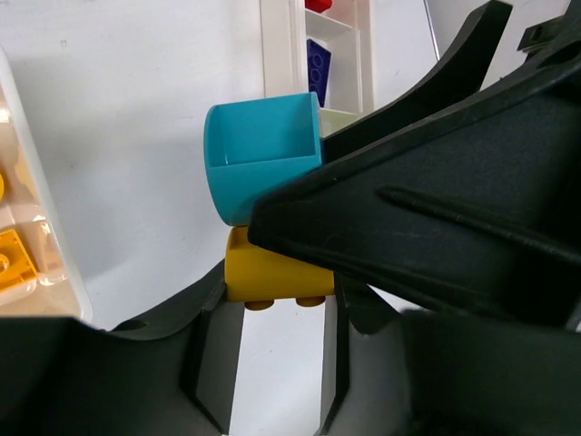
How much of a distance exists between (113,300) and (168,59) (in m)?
0.190

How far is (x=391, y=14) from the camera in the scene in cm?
46.4

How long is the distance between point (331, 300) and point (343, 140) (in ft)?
0.280

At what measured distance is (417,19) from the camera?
50.2 cm

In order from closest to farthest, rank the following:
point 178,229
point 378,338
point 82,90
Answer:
point 378,338 < point 82,90 < point 178,229

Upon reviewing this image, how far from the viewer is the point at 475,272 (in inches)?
3.67

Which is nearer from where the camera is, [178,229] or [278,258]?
[278,258]

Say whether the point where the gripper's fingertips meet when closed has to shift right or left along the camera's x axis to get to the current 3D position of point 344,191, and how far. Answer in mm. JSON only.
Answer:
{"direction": "right", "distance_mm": 20}

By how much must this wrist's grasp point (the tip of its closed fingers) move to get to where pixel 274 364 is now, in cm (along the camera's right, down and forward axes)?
(-1.0, 12.6, 20.4)

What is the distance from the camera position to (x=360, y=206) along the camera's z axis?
0.091 meters

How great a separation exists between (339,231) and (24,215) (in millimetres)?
201

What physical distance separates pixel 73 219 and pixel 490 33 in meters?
0.262

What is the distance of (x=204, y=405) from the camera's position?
8.4 centimetres

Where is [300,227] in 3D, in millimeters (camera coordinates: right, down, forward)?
(2, 2, 94)

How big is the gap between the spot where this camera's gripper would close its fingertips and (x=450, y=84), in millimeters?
105

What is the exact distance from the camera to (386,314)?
0.269ft

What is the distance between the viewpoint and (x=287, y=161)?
3.79 inches

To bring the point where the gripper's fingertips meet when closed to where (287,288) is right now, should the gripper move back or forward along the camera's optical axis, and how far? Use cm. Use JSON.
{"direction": "back", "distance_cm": 4.1}

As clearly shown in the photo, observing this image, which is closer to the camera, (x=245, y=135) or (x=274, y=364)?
(x=245, y=135)

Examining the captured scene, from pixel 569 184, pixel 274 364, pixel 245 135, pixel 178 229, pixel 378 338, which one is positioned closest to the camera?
pixel 378 338

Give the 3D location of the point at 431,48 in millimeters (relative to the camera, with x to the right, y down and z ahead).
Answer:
(211, -258, 528)

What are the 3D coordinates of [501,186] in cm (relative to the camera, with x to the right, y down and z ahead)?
(5.2, -0.9, 8.8)

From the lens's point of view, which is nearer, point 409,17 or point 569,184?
point 569,184

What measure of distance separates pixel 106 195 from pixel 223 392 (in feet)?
0.661

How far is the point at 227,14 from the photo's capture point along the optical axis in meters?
0.314

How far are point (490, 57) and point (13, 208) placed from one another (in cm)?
26.6

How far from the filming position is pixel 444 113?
8.4 centimetres
